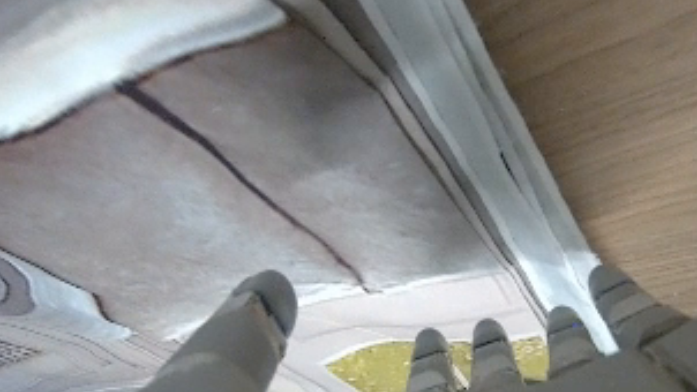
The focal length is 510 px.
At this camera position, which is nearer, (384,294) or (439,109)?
(439,109)

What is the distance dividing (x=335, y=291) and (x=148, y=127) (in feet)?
0.415

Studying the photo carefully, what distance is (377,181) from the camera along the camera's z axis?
215 millimetres

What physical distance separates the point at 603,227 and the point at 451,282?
0.078 meters

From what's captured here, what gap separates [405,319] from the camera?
0.985 feet

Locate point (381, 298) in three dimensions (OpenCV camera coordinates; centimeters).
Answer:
(2.0, 5.4, 28.7)

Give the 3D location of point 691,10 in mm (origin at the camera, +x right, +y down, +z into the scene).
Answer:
(101, -50, 146)

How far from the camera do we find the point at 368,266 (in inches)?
10.32

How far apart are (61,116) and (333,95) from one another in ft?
0.362

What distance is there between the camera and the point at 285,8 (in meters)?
0.167

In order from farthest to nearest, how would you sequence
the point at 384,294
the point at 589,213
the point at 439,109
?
the point at 384,294 > the point at 589,213 > the point at 439,109

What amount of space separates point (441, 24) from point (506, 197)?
7.9cm

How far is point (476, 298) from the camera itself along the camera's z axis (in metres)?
0.267

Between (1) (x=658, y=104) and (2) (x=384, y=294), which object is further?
(2) (x=384, y=294)

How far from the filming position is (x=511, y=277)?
0.248m

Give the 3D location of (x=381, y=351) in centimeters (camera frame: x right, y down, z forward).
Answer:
(2.4, 9.9, 34.3)

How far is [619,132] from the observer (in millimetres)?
184

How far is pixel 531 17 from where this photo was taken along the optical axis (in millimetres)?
157

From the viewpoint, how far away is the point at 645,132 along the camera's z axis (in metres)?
0.182

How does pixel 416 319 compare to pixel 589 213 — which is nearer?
pixel 589 213

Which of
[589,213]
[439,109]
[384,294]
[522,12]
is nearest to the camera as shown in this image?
[522,12]

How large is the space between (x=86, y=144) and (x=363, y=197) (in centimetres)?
11.5

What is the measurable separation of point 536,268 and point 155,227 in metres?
0.190
